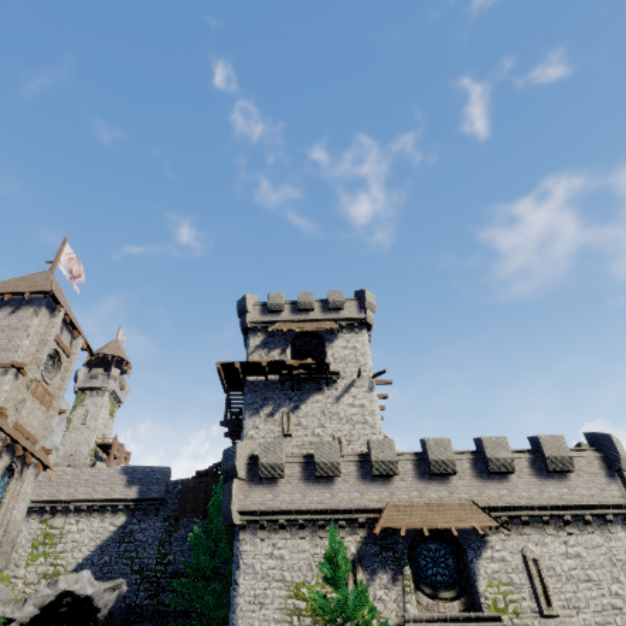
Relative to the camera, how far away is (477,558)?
75.9ft

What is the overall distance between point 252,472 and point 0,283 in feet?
73.6

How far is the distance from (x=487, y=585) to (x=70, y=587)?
20.3m

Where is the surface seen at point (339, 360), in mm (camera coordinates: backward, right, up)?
(-36114, 1897, -3651)

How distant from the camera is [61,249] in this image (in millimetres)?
35704

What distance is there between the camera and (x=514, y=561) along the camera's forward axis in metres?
23.1

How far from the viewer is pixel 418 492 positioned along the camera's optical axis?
24542 mm

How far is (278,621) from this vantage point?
70.5 ft

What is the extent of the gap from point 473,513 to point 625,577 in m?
6.85

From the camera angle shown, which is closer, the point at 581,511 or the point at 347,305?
the point at 581,511

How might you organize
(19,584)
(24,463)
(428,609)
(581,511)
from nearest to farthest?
(428,609), (581,511), (24,463), (19,584)

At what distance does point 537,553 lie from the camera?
23229mm

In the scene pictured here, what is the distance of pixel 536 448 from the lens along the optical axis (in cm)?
2615

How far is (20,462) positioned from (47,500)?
1324 cm

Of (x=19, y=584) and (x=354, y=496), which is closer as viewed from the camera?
(x=354, y=496)

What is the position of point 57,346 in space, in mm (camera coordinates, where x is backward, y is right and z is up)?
(-29659, -17329, -2244)

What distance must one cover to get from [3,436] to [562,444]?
98.6ft

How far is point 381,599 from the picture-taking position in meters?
22.1

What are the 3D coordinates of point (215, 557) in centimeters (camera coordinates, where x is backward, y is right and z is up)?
(-2942, -625, -1532)

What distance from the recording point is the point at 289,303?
38.8 metres

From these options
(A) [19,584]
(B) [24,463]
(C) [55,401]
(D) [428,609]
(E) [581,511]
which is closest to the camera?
(D) [428,609]

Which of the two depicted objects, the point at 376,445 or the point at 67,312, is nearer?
the point at 376,445

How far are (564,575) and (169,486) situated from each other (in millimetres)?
27995
